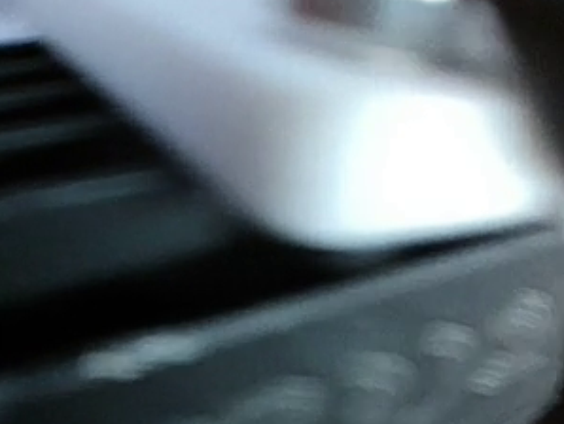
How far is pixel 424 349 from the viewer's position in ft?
0.093

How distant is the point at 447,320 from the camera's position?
0.028m

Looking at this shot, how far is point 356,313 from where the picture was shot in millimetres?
25

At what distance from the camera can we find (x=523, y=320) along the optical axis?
0.106ft

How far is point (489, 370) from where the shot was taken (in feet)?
0.106

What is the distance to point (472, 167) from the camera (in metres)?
0.022

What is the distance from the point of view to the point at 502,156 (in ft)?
0.074

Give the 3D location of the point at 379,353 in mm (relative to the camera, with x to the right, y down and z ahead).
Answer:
(4, 6, 27)

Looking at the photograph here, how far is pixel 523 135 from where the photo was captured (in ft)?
0.075

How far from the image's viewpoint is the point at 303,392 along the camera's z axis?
0.082 ft

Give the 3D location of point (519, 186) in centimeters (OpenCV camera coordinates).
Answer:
(0.9, -0.1, 2.3)
